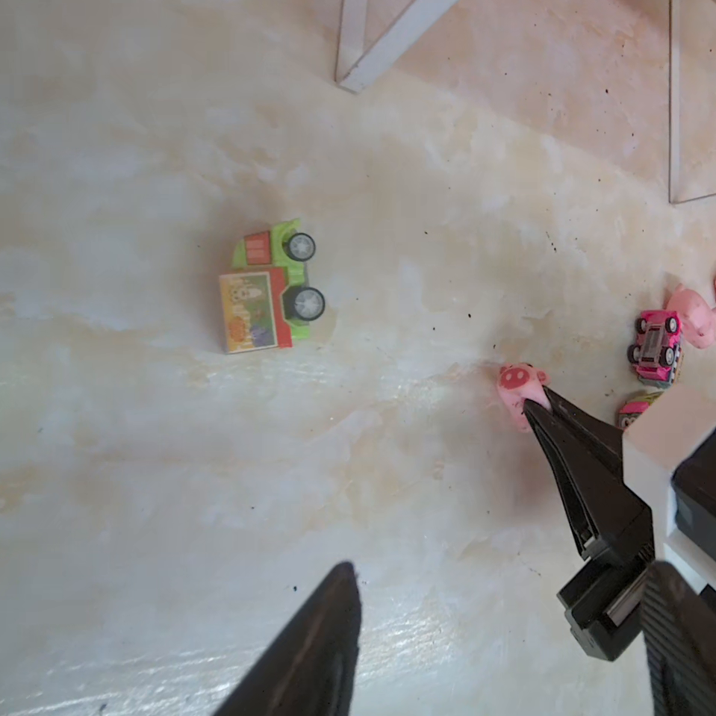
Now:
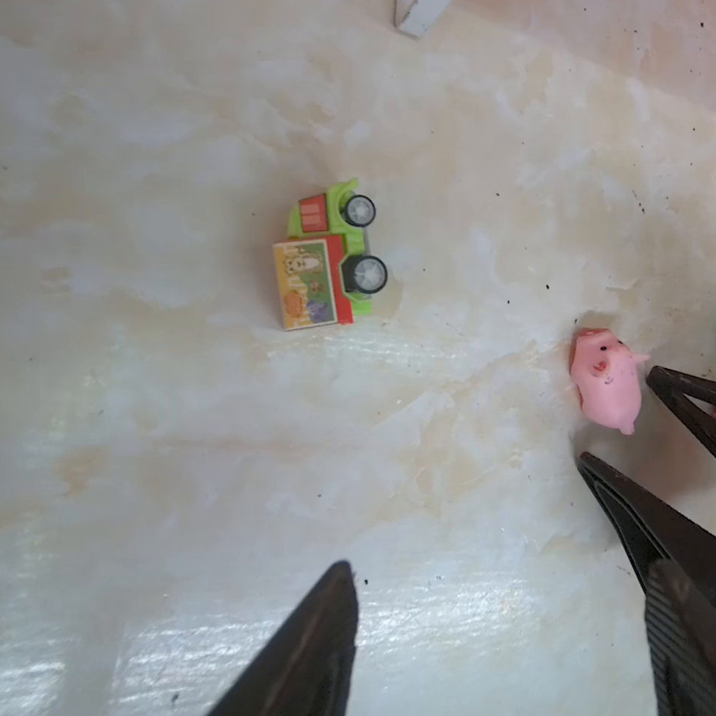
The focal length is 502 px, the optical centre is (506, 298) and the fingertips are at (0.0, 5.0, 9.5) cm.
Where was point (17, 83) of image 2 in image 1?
out of view
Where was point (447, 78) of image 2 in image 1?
[382, 128]
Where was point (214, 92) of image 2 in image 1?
[164, 133]
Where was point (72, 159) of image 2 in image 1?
[22, 191]
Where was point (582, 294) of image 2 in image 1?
[500, 322]
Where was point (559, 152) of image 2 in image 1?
[482, 197]
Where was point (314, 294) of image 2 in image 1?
[257, 321]
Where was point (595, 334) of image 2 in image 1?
[511, 358]
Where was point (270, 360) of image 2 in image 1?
[209, 381]
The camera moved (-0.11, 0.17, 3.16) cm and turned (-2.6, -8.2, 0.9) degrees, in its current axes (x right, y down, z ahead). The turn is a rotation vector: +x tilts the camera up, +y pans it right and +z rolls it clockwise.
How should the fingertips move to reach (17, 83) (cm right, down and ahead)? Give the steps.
In image 1: out of view, so can't triangulate
Depth by eye: about 15.8 cm
Right of the camera: about -15.4 cm
Down from the camera: about -6.3 cm
From the fingertips = (right, down, depth) - fingertips = (-15.4, -6.3, 15.8) - (0.0, 5.0, 9.5) = (-15.4, -11.3, 6.3) cm
Between the fingers? no
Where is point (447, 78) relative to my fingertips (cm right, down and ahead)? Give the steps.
In image 1: (382, 128)
Lens distortion: small
Corrected for the turn = (382, 128) rotated by (2.6, 8.2, -0.9) degrees = (452, 108)
Parallax in y = 108 - 78 = 30 px
Pixels from centre = 108 - 298 = -190 px
Depth = (focal length * move down - pixels from centre * move ahead) / parallax = (502 * 0.17 - (-190) * 3.16) / 30 = (85.34 - (-600.4)) / 30 = 685.74 / 30 = 22.9 cm
Right of the camera: about -2.7 cm
Down from the camera: about -9.4 cm
From the fingertips = (right, down, depth) - fingertips = (-2.7, -9.4, 22.9) - (0.0, 5.0, 9.5) = (-2.7, -14.4, 13.4) cm
Between the fingers? no
